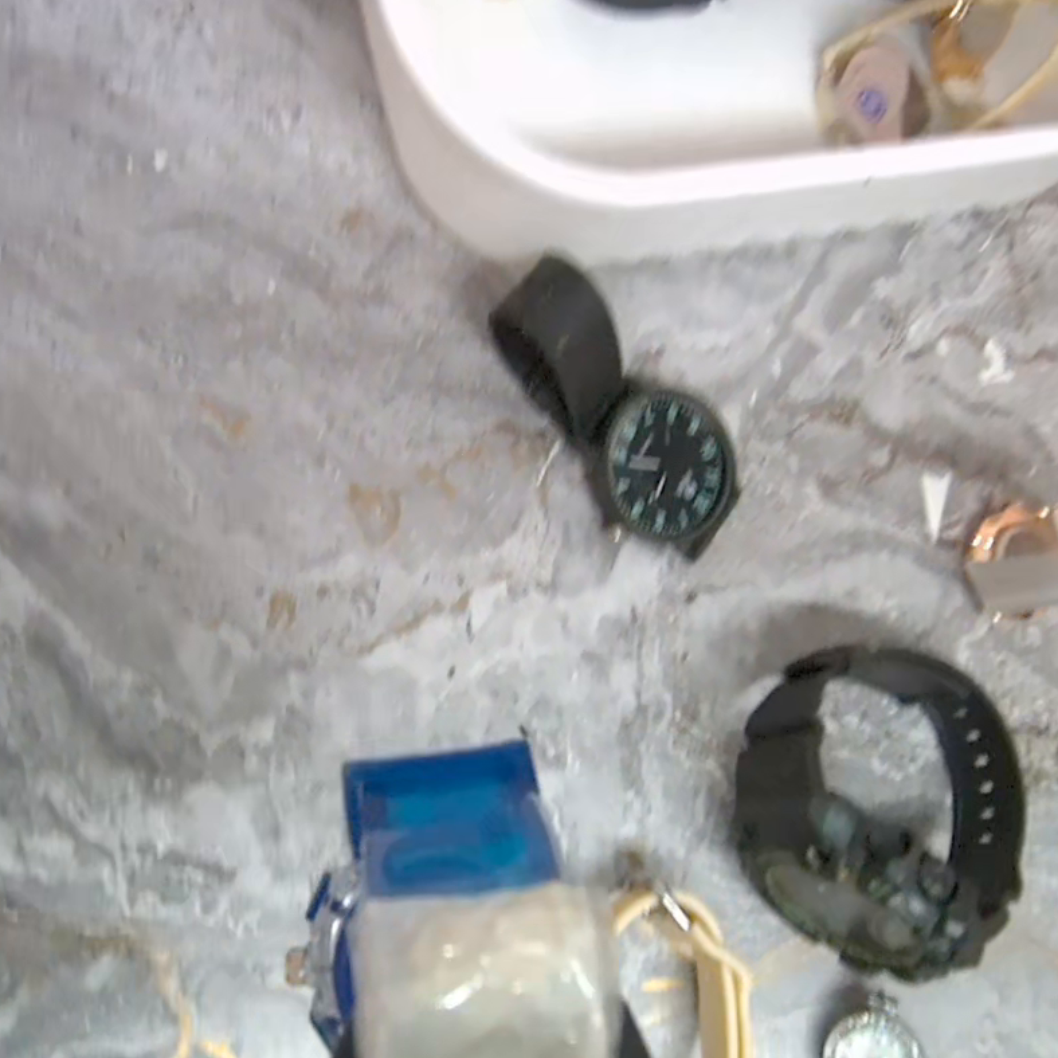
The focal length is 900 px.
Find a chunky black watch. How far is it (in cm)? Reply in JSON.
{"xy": [651, 439], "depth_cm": 24.2}
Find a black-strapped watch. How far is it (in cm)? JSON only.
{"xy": [866, 893], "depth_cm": 20.0}
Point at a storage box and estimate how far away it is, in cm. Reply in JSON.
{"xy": [598, 132], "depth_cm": 25.8}
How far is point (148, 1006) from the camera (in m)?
0.205
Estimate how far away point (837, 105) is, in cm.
27.1
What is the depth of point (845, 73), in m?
0.273
